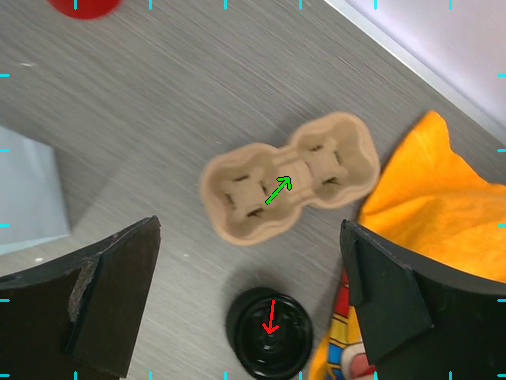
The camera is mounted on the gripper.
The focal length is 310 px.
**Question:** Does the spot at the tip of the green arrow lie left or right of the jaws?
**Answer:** Right, judging by the image.

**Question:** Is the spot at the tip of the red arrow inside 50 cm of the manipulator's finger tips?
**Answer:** Yep

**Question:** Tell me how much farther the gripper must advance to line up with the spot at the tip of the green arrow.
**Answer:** About 15.4 cm.

